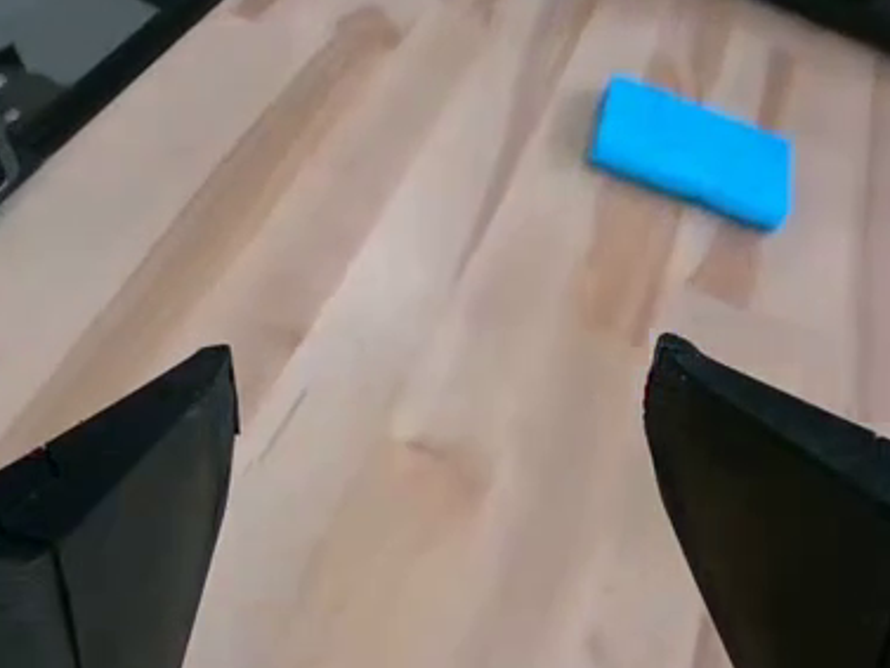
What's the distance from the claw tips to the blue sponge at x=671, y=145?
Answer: 0.331 m
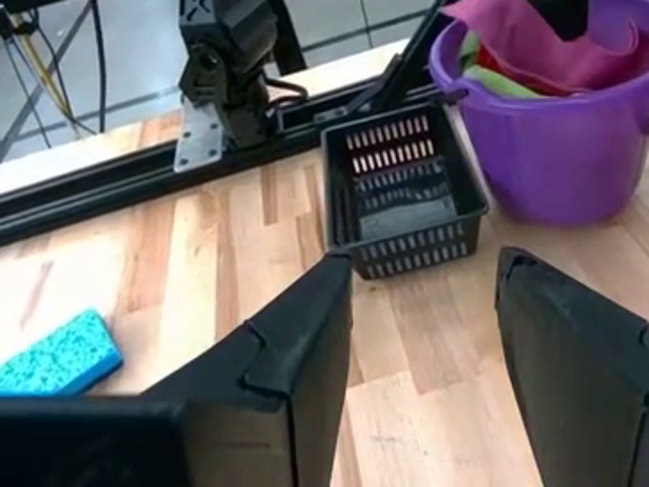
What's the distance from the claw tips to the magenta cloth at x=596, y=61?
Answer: 0.318 m
